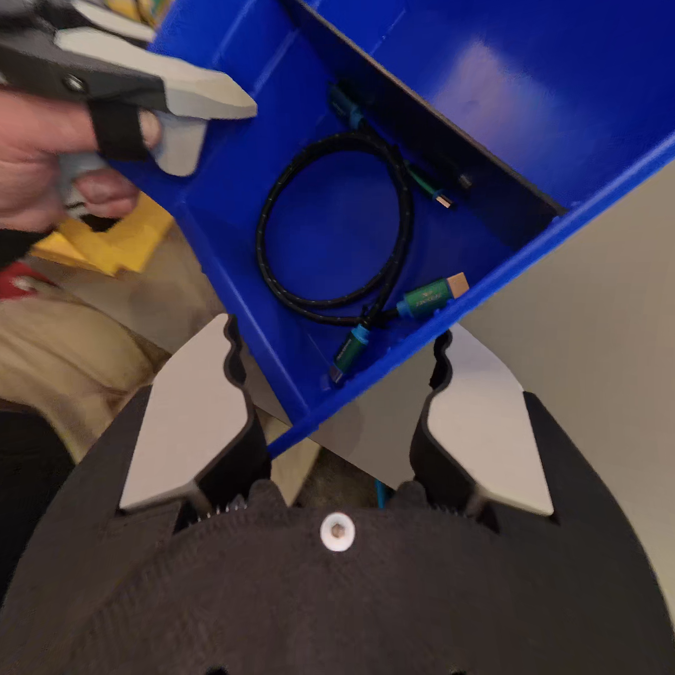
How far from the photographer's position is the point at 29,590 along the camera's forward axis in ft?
0.148

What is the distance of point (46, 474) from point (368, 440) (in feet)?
0.816

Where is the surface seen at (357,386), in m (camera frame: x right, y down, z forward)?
(0.007, 0.017, 0.099)

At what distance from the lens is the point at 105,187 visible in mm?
185

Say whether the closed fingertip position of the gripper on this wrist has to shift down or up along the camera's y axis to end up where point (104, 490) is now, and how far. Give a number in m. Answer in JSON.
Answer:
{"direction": "down", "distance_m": 0.042}

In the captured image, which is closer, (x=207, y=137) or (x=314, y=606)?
(x=314, y=606)

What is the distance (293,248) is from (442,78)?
0.455ft

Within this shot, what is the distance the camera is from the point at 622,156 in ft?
0.413

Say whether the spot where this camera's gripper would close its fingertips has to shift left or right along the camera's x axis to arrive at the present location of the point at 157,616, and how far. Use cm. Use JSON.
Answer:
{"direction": "left", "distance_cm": 2.6}

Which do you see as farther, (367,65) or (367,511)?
(367,65)

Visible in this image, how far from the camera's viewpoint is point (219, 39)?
0.160 metres

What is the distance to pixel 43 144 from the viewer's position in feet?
0.476

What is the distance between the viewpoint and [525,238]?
4.93 inches

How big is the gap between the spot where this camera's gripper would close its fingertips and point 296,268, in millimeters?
91

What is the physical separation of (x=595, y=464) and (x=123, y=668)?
0.245m

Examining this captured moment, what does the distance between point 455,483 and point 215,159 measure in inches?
9.31

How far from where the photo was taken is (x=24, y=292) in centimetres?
41.2

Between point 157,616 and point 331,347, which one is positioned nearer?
point 157,616

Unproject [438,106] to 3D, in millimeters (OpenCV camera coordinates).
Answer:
(60, -138, 169)

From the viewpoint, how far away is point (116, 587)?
4.3cm

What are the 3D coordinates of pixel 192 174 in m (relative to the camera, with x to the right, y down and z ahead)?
(-0.102, -0.115, 0.199)

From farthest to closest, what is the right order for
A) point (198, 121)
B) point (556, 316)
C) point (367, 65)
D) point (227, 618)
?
point (556, 316) → point (198, 121) → point (367, 65) → point (227, 618)

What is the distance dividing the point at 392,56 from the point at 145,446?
25.4 centimetres

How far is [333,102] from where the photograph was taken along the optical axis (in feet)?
0.647

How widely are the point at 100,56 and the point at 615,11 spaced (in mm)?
241

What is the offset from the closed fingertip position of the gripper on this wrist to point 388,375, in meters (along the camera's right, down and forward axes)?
(0.041, 0.041, 0.084)

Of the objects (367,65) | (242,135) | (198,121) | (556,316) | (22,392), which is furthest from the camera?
(22,392)
